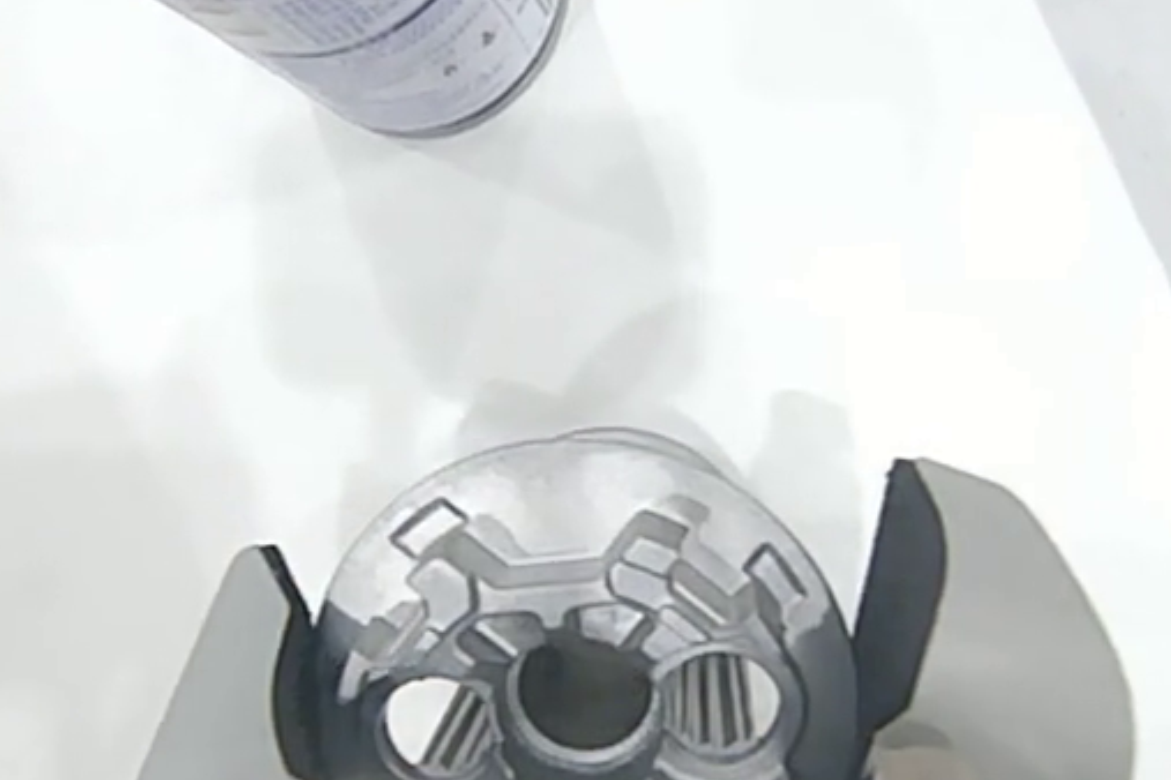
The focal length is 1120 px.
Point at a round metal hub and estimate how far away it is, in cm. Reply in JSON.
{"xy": [587, 691], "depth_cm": 10.1}
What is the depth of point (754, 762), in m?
0.097
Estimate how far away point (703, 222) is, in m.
0.166
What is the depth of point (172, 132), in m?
0.172
